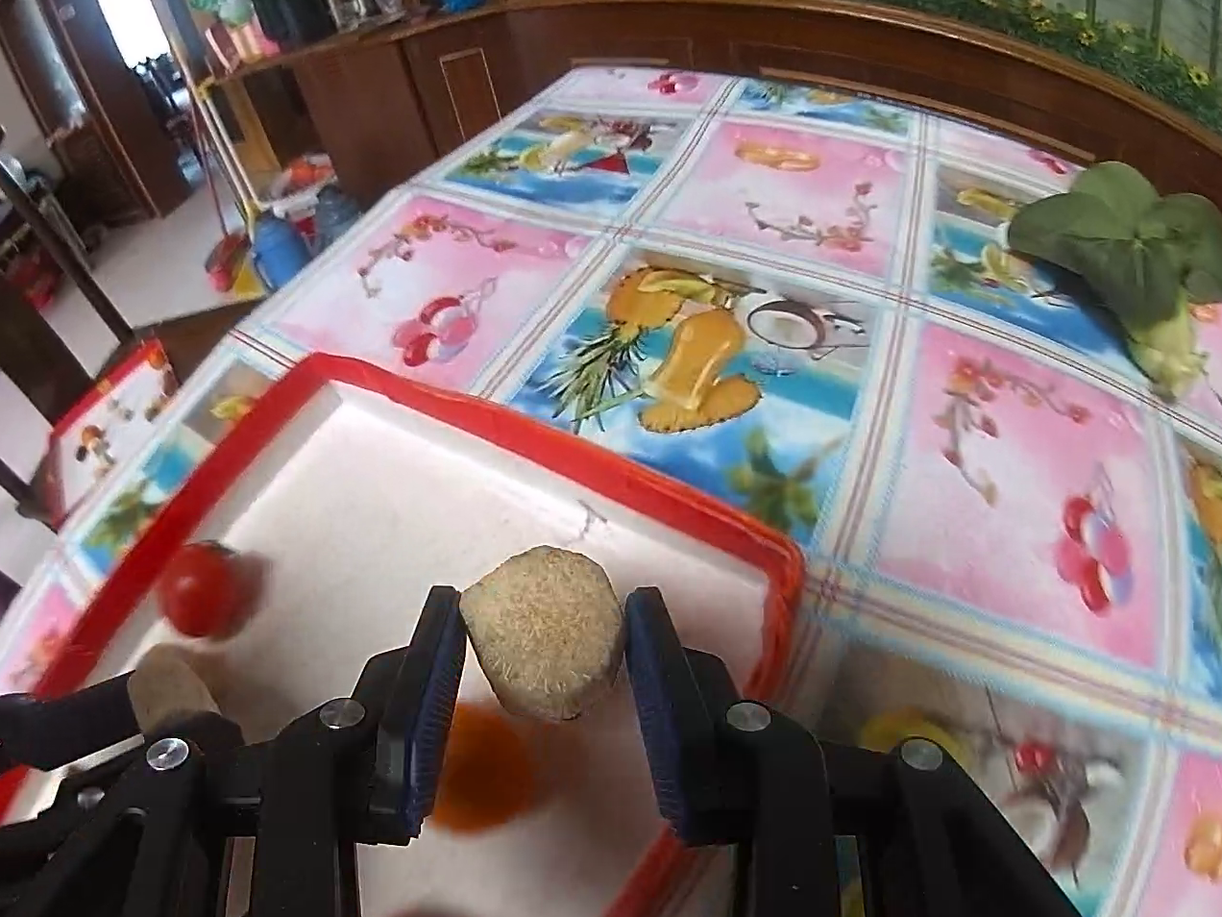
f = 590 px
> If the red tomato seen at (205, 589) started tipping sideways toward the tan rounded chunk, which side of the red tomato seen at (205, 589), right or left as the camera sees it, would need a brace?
right
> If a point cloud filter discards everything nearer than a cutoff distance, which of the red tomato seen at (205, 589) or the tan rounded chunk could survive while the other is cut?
the red tomato
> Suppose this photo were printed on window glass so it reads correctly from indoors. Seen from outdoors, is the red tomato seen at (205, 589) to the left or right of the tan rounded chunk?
right
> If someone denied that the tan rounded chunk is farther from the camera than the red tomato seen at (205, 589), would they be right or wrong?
right
